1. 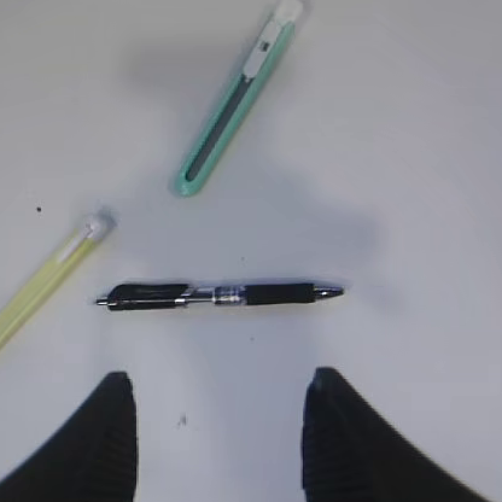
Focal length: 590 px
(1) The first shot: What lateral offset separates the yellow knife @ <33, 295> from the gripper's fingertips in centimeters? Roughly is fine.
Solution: left 11 cm
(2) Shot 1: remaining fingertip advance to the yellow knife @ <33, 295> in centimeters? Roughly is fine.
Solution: 23 cm
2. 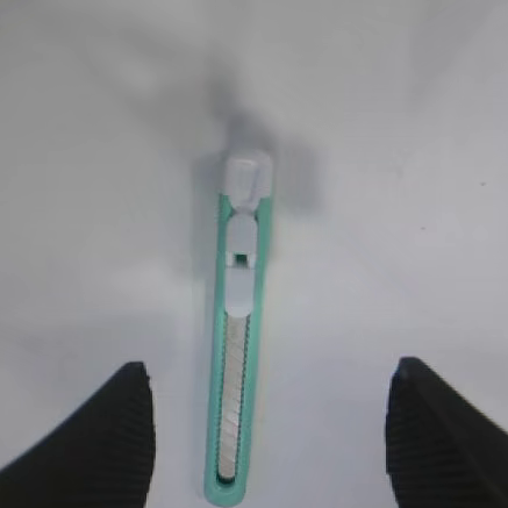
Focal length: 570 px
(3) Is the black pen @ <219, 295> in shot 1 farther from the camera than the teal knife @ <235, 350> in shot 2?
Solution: yep
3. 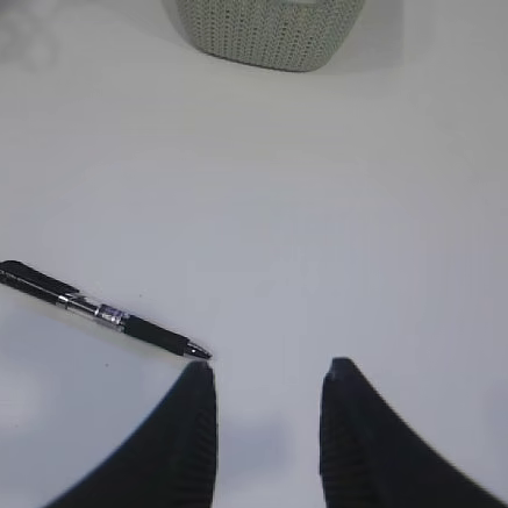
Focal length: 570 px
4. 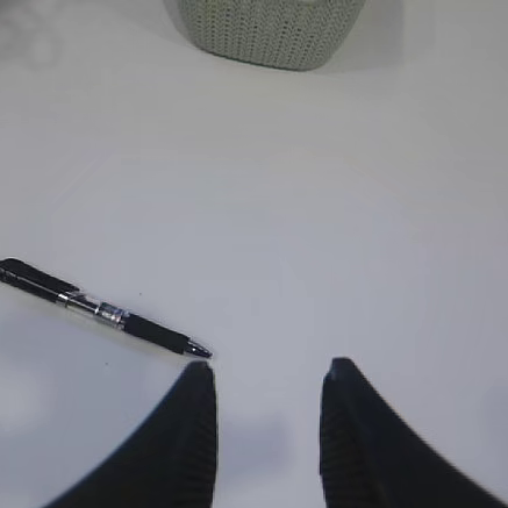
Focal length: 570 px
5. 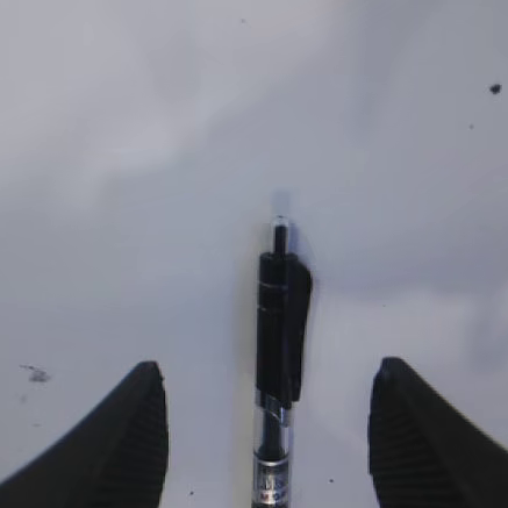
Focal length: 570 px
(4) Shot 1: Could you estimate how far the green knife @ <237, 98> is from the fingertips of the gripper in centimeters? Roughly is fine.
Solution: 25 cm
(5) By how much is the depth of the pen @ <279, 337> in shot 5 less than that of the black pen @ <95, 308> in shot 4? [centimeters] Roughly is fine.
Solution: 17 cm
